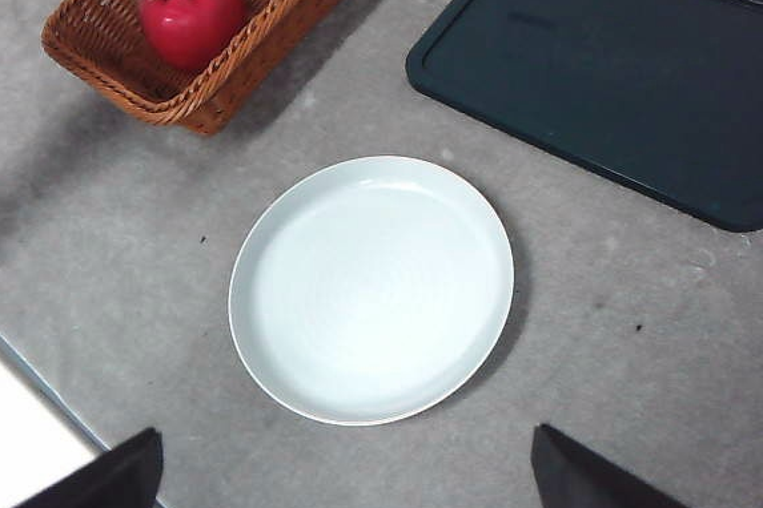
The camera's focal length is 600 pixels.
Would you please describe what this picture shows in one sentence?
A round white plate sits on a grey surface, with a brown wicker basket holding a red, rounded object at the upper left, a dark flat board or tray at the upper right, and dark gripper fingers at the bottom edge.
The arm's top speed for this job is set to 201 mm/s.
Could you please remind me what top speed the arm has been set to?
The arm's top speed is set to 201 mm/s.
I'd like to know the width of the plate at (x=370, y=287). Measure in centimeters.
18.6
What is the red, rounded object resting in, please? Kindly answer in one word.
Basket
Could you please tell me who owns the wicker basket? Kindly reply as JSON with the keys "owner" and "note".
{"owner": null, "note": "The photo can't show who owns the basket."}
